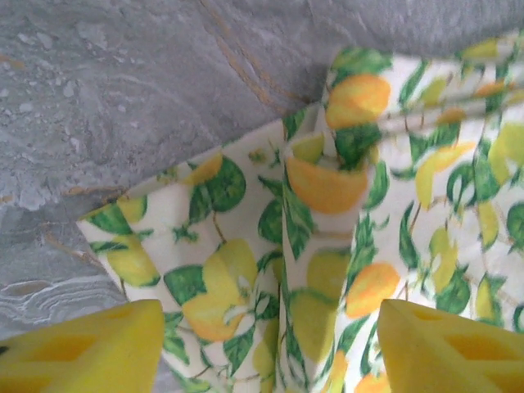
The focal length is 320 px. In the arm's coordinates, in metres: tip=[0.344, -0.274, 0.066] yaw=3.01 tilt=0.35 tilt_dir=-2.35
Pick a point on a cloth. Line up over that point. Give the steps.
Cloth: pixel (272, 241)
Spot straight below the gripper: (255, 280)
Offset right in the image ≈ 0.008 m
Offset up in the image ≈ 0.012 m
Image right, in the arm's axes = (cos(yaw), sin(yaw)) = (cos(3.01), sin(3.01)) = (-0.991, 0.131)
Image up, in the arm's axes = (-sin(yaw), cos(yaw)) = (-0.131, -0.991)
Move = offset right * image right + offset up * image up = 0.008 * (-0.991, 0.131) + 0.012 * (-0.131, -0.991) = (-0.009, -0.011) m
Target = tip + move = (0.344, -0.274) + (-0.009, -0.011) = (0.335, -0.285) m
Distance to move = sqrt((-0.009)^2 + (-0.011)^2) = 0.014 m
Lined up already (within 0.02 m)? 0.014 < 0.02, so yes
